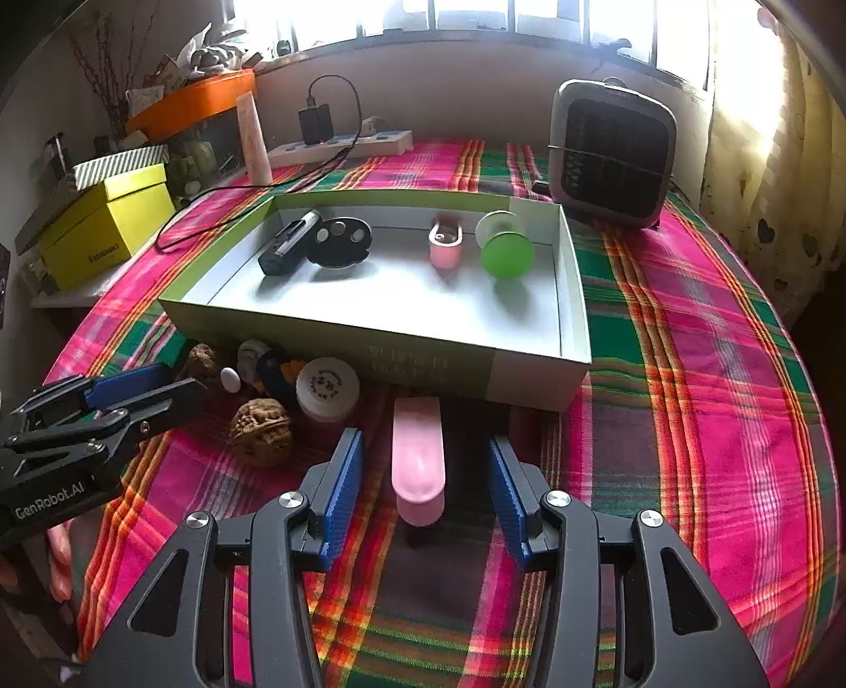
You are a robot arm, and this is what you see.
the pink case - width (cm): 1.8
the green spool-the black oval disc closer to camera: green spool
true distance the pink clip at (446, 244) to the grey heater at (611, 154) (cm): 17.7
